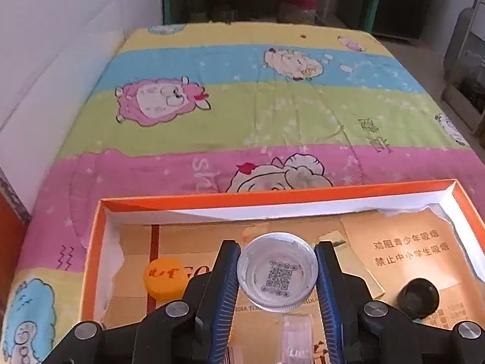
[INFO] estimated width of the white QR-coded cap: 2.9cm.
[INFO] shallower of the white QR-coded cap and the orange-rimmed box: The white QR-coded cap.
